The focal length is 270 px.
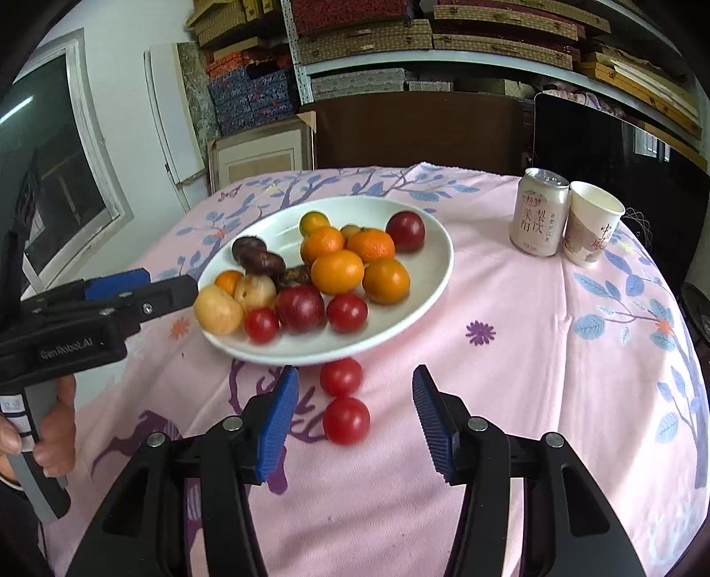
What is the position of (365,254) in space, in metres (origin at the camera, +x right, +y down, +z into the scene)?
(0.008, -0.042, 0.240)

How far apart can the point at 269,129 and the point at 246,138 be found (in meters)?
0.143

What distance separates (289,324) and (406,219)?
14.9cm

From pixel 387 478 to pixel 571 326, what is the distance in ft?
0.648

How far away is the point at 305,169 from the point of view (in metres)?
1.044

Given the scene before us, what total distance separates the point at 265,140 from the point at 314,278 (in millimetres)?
1157

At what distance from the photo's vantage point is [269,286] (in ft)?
0.737

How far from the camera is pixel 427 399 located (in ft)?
0.314

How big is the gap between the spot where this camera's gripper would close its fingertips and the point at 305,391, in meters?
0.078

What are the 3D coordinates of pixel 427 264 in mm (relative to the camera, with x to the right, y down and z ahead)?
(65, -36, 248)

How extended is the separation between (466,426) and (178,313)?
0.317 m

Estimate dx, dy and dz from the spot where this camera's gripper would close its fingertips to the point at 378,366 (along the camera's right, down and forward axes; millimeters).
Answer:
(15, 11, 69)

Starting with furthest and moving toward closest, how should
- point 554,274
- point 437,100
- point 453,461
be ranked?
point 437,100 > point 554,274 > point 453,461

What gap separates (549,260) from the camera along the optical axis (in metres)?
0.253

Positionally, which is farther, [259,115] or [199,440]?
[259,115]

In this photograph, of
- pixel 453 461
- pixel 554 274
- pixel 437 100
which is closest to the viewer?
pixel 453 461

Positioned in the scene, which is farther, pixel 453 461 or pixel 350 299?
pixel 350 299

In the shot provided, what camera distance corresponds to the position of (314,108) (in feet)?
3.040

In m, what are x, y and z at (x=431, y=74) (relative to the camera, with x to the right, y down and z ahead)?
(0.301, -0.924, 0.788)

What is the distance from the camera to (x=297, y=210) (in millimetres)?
342

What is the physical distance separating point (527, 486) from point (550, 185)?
270 millimetres

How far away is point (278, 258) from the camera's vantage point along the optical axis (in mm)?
224

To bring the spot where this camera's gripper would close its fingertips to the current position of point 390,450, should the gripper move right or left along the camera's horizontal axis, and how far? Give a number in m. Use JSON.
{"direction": "right", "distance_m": 0.020}

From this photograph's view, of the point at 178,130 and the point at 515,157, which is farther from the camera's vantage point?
the point at 178,130

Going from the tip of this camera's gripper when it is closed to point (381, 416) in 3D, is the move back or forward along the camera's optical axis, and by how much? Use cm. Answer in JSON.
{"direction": "forward", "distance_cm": 4.1}

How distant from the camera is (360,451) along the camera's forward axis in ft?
0.509

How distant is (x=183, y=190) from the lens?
3.739ft
